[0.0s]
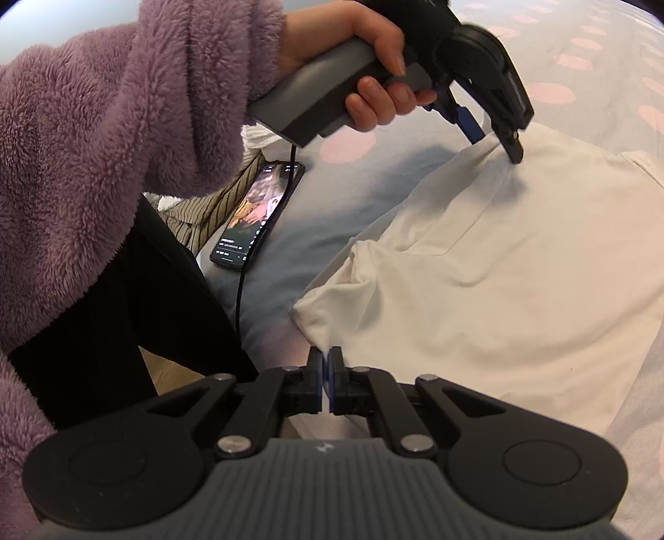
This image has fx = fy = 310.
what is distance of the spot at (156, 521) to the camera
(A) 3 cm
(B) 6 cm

A

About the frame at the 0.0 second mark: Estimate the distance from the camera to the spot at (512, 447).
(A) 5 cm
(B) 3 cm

A

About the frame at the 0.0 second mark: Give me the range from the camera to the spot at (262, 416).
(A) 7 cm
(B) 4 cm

A

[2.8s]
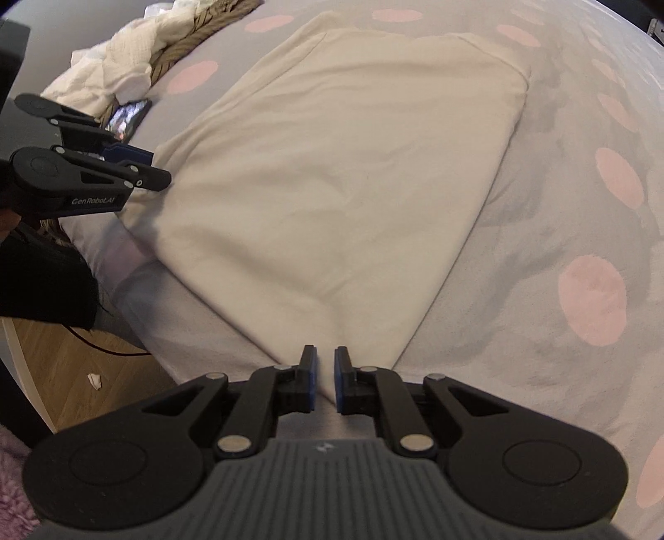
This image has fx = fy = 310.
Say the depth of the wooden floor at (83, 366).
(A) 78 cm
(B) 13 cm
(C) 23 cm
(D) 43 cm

A

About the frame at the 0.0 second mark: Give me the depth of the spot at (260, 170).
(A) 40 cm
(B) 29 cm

A

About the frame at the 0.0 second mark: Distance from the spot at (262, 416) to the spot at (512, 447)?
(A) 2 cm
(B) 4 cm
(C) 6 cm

C

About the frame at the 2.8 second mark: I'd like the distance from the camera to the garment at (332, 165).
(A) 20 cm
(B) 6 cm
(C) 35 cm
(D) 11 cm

A

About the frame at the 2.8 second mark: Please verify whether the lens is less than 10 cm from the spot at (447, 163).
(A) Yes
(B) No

B

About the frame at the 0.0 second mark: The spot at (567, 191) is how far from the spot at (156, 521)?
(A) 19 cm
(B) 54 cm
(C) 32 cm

C

